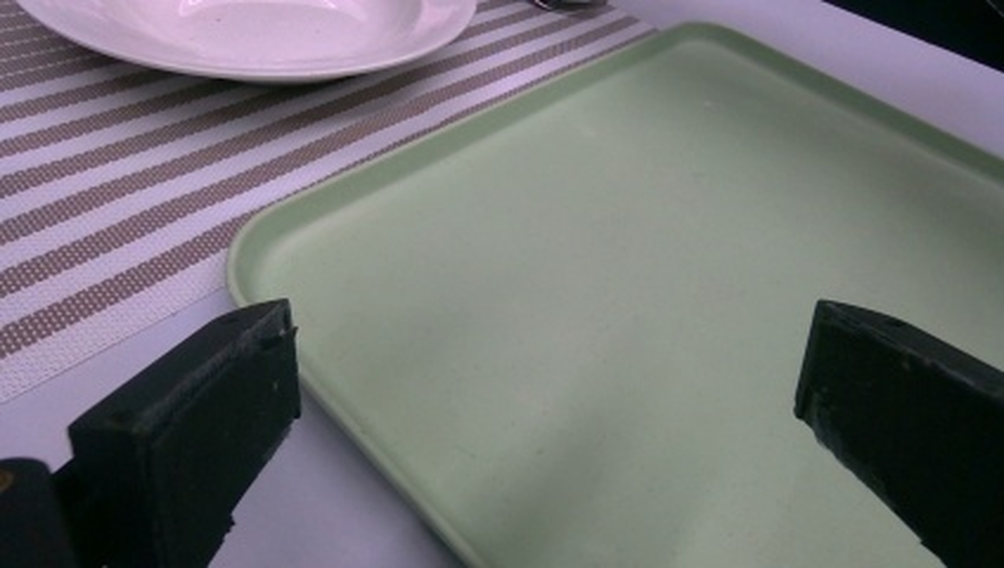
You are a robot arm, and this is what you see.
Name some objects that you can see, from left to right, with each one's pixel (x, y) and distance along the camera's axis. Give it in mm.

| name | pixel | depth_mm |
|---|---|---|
| striped placemat | [124, 188] | 198 |
| white plate | [256, 41] | 270 |
| green tray | [569, 318] | 194 |

